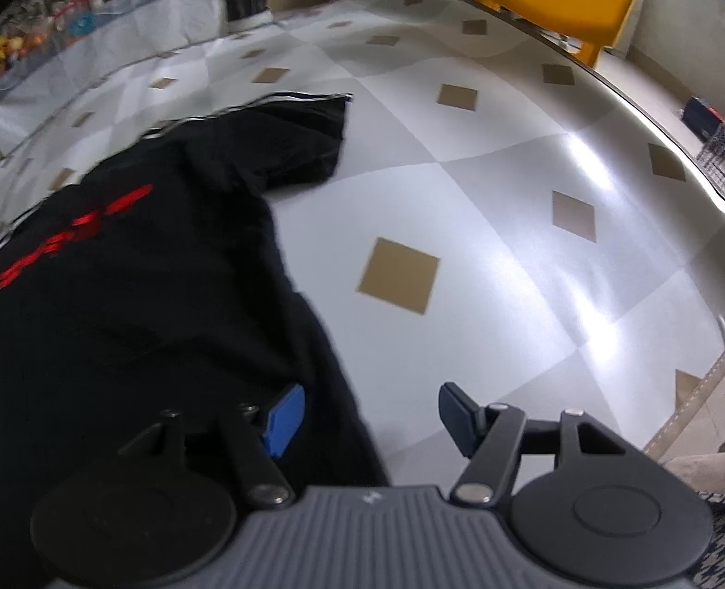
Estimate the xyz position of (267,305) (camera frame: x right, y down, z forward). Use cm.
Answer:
(-5.6, 0.6, 19.9)

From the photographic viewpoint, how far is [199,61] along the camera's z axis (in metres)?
0.522

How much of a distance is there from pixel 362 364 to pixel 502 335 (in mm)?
86

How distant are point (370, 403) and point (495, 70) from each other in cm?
44.3

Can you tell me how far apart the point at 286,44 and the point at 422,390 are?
2.034 ft

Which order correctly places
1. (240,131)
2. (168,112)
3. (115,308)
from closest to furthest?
(115,308), (240,131), (168,112)

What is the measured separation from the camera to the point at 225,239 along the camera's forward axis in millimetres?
223

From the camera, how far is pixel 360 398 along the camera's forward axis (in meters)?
0.179

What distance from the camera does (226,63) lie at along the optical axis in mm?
498

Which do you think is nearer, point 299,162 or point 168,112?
point 299,162

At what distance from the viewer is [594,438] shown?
2.77 inches

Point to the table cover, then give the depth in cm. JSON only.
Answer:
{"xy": [526, 249], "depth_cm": 22.9}

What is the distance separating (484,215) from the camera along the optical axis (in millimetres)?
245

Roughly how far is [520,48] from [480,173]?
12.75 inches

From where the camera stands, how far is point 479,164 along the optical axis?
27.6cm

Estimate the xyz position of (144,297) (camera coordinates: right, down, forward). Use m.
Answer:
(-0.149, 0.001, 0.203)

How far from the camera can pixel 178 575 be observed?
0.032 metres
